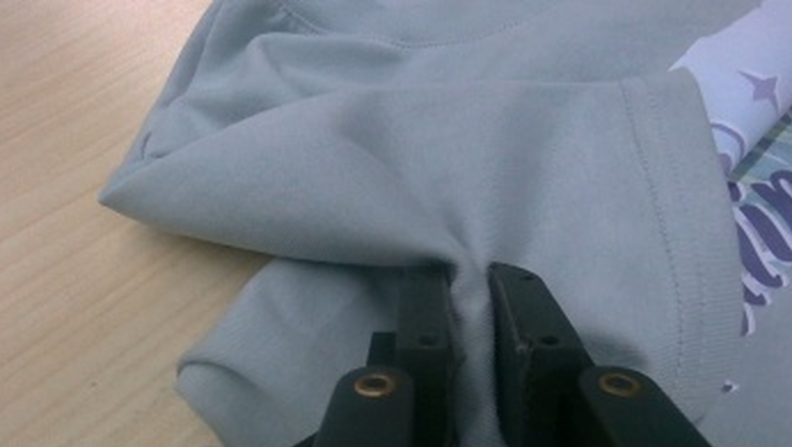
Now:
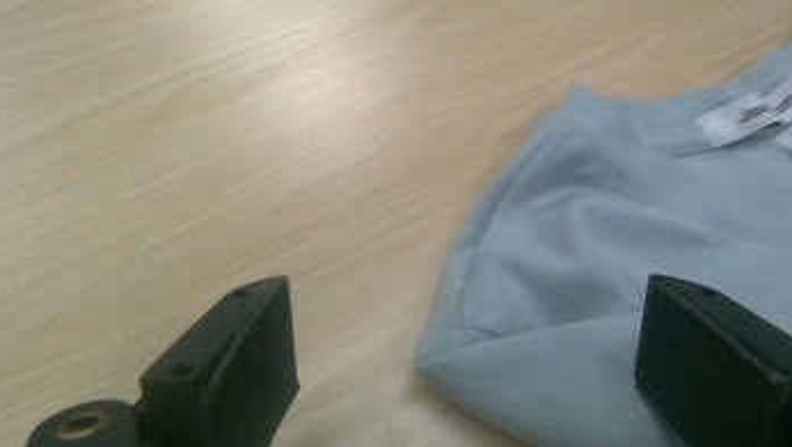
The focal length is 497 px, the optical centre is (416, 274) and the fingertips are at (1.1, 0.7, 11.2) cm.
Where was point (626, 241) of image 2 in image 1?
[316, 65]
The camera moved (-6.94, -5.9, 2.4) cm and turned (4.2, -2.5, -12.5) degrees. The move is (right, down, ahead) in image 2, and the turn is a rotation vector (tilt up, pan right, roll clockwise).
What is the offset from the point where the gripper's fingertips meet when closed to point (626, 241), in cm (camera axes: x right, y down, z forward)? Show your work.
In image 1: (316, 65)
Lens distortion: small
Without the rotation = (316, 65) rotated by (-4.2, 2.5, 12.5) degrees = (383, 94)
Shift in x = 383 - 626 = -243 px
Pixels from centre = 383 - 416 = -33 px
Depth = (focal length × move right - pixels from centre × move ahead) / shift = (497 × (-6.94) - (-33) × 2.4) / (-243) = (-3449.18 - (-79.2)) / (-243) = -3369.98 / (-243) = 13.9 cm
Right of the camera = (x - centre x) × depth / focal length = (626 - 416) × 13.9 / 497 = 5.9 cm
Down from the camera = (y - centre y) × depth / focal length = (241 - 274) × 13.9 / 497 = -0.9 cm
Offset = (right, down, depth) - fingertips = (5.9, -0.9, 13.9) - (1.1, 0.7, 11.2) = (4.8, -1.6, 2.7) cm
Is that point where the fingertips would close? no
